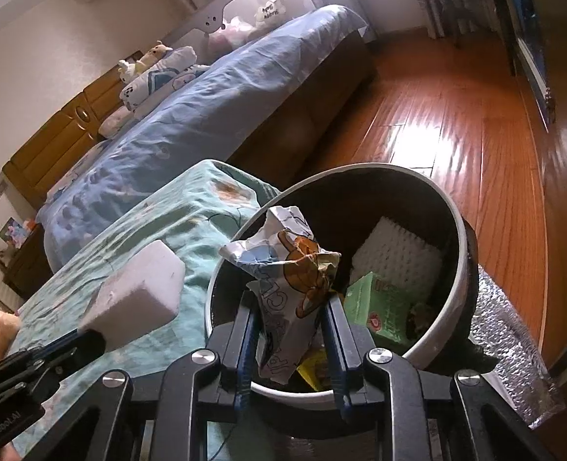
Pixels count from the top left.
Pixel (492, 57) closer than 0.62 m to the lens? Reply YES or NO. NO.
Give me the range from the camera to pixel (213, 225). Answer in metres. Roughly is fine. Approximately 0.31 m.
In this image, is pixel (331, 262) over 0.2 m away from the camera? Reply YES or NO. NO.
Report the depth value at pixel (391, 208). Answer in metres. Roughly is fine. The depth is 0.25 m.
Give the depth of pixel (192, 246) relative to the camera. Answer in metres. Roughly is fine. Roughly 0.27 m.
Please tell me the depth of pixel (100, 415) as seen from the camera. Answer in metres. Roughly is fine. That's 0.05 m.
